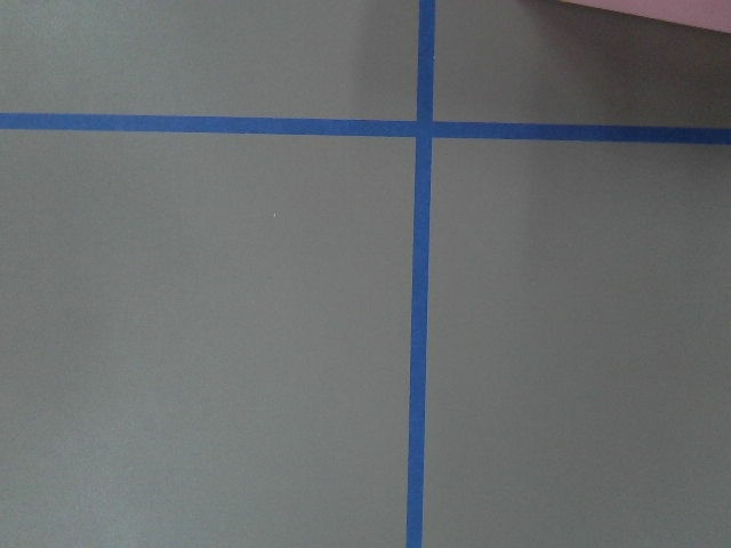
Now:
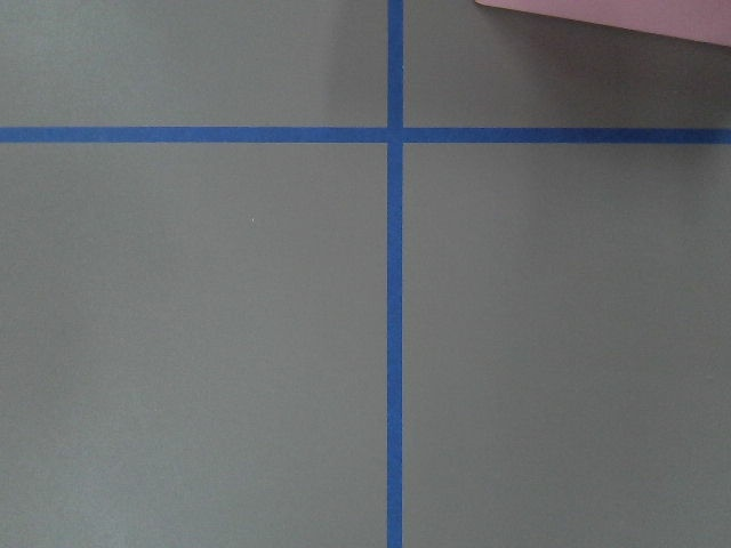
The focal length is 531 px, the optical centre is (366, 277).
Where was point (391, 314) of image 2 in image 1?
[415, 315]
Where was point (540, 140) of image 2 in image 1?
[575, 138]
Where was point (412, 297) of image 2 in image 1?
[438, 298]
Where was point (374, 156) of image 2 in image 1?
[401, 151]
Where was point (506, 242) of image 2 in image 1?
[536, 243]
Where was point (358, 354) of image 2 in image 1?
[380, 355]
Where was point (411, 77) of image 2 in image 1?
[442, 69]
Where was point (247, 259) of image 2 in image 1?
[268, 256]
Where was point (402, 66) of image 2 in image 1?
[433, 58]
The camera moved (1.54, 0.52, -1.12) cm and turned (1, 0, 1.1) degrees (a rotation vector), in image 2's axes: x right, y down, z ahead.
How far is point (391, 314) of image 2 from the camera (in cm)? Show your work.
Same point in image 1: (415, 315)
Lens distortion: small
Without the rotation = (415, 315) rotated by (-1, 0, -1.1) degrees = (416, 323)
Parallax in x = 416 − 391 = 25 px
Pixels from centre = 416 − 366 = 50 px
Depth = (focal length × move right − pixels from centre × move ahead) ÷ parallax = (531 × 1.54 − 50 × (-1.12)) ÷ 25 = (817.74 − (-56)) ÷ 25 = 873.74 ÷ 25 = 34.9 cm
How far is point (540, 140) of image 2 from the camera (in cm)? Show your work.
Same point in image 1: (575, 138)
Lens distortion: small
Without the rotation = (575, 138) rotated by (-1, 0, -1.1) degrees = (571, 144)
Parallax in x = 571 − 540 = 31 px
Pixels from centre = 571 − 366 = 205 px
Depth = (focal length × move right − pixels from centre × move ahead) ÷ parallax = (531 × 1.54 − 205 × (-1.12)) ÷ 31 = (817.74 − (-229.6)) ÷ 31 = 1047.34 ÷ 31 = 33.8 cm
